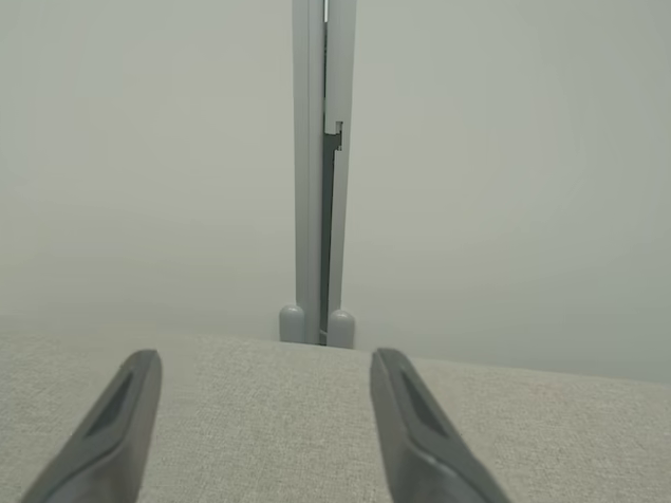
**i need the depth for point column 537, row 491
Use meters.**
0.30 m

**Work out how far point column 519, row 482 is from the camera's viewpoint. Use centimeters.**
30 cm

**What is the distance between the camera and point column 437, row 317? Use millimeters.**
756 mm

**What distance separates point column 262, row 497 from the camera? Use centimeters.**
27 cm

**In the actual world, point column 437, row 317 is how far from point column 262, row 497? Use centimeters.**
52 cm

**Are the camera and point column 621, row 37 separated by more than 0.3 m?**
Yes

